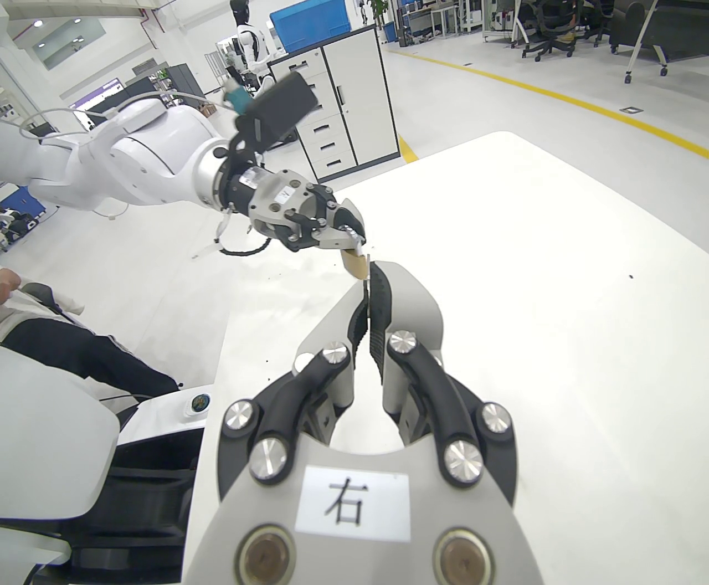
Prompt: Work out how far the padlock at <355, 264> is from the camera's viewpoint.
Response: about 0.323m

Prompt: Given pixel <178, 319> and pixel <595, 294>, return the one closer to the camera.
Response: pixel <595, 294>

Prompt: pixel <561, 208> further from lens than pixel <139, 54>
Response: no

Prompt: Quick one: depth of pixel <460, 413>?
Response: about 0.067m

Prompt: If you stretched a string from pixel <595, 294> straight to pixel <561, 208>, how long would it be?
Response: about 0.146m

